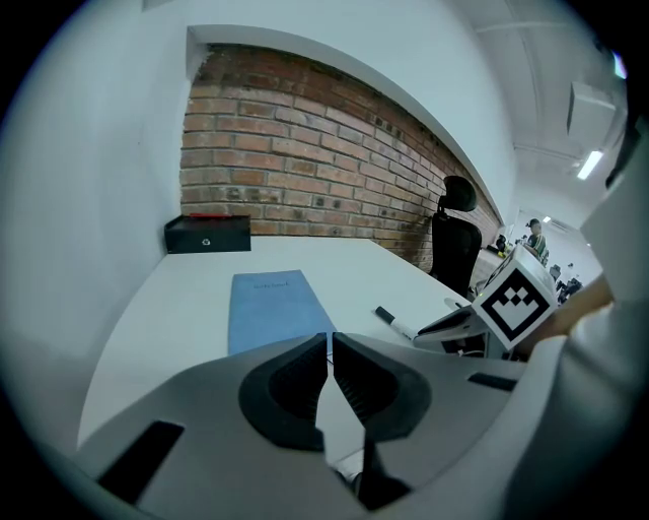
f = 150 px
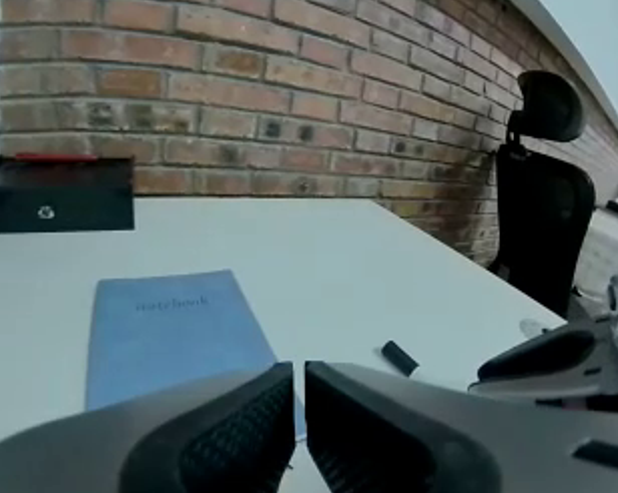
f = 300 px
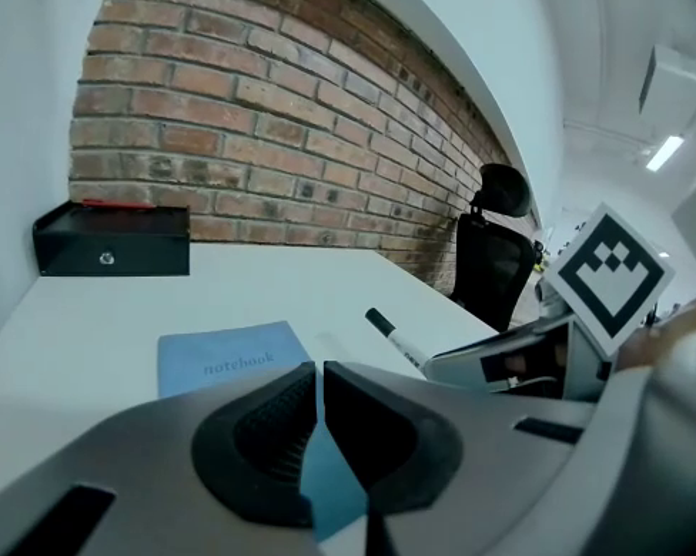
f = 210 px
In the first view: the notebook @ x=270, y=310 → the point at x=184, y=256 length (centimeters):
31
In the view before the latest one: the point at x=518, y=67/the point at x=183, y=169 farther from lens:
point at x=518, y=67
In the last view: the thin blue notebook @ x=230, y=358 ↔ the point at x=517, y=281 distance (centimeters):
86
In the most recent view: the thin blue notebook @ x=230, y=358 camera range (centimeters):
19
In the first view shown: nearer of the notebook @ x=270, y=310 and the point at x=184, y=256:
notebook @ x=270, y=310
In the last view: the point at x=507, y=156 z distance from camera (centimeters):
116
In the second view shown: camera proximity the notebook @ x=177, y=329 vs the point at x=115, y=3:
notebook @ x=177, y=329
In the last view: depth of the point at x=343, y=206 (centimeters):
58
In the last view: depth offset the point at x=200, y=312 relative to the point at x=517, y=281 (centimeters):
-44
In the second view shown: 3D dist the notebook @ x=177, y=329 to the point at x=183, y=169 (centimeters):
37
